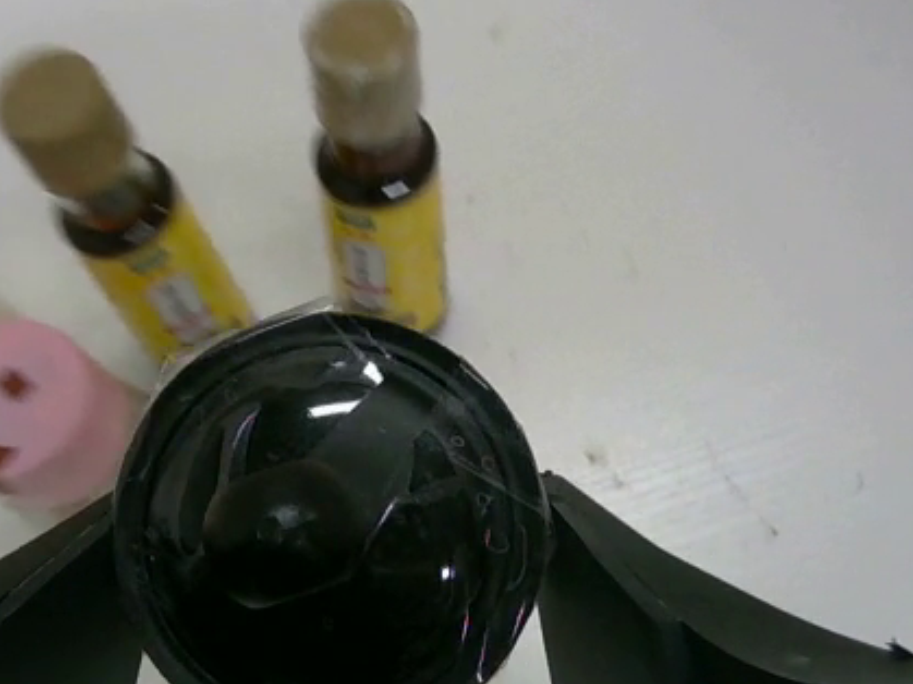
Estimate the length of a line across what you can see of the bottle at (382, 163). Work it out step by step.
Real size ≈ 3.5 cm
Opposite edges: (316, 170), (437, 158)
Size in pixels = √((437 − 316)² + (170 − 158)²) = 122 px
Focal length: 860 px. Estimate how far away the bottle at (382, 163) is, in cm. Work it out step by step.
Depth = focal length × real size ÷ size in pixels = 860 × 3.5 ÷ 122 = 24.7 cm
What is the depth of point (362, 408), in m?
0.11
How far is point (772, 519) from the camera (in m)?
0.30
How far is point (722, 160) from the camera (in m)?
0.36
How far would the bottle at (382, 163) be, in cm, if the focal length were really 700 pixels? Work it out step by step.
Depth = focal length × real size ÷ size in pixels = 700 × 3.5 ÷ 122 = 20.1 cm
